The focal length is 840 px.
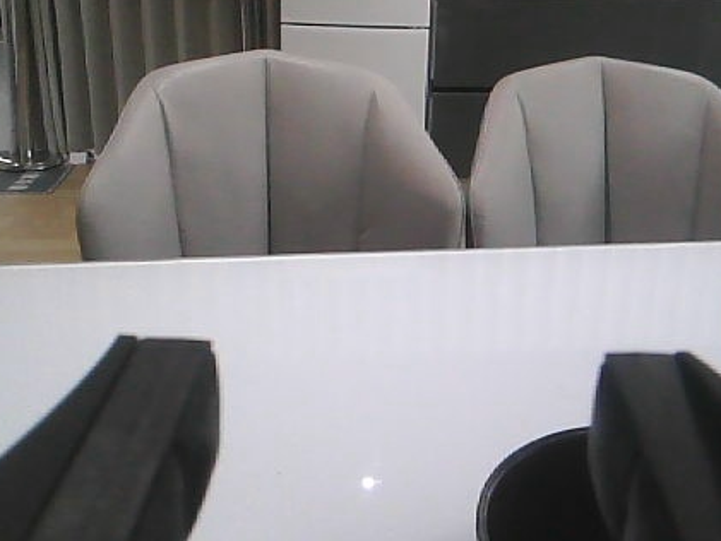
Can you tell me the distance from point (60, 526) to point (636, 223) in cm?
122.4

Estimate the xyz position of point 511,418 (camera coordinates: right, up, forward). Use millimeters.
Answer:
(109, -106, 612)

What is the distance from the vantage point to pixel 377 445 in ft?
1.91

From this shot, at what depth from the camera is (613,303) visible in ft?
2.66

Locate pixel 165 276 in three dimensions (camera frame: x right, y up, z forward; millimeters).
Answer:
(-197, -5, 874)

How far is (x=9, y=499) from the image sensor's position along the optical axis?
86 millimetres

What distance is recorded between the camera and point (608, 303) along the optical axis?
31.91 inches

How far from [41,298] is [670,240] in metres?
0.85

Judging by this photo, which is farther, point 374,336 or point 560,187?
point 560,187

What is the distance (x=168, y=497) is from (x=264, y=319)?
680 millimetres

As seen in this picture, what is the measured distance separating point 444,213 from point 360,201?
0.421ft

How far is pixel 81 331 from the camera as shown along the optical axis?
0.76 meters

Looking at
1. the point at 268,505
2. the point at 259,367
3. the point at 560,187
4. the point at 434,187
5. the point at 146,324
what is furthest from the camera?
the point at 560,187

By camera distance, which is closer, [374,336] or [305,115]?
[374,336]

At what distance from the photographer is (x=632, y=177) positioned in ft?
4.01

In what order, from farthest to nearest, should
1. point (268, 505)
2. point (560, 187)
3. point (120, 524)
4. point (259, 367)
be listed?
1. point (560, 187)
2. point (259, 367)
3. point (268, 505)
4. point (120, 524)

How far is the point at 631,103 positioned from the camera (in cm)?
122.3

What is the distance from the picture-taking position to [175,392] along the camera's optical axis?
4.12 inches

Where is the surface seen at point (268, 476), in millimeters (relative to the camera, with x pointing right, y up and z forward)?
(-58, -130, 554)

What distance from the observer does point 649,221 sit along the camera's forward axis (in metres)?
1.22

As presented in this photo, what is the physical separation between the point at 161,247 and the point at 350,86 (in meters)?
0.33

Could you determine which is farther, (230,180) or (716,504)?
(230,180)

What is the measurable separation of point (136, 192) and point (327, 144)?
0.26 metres
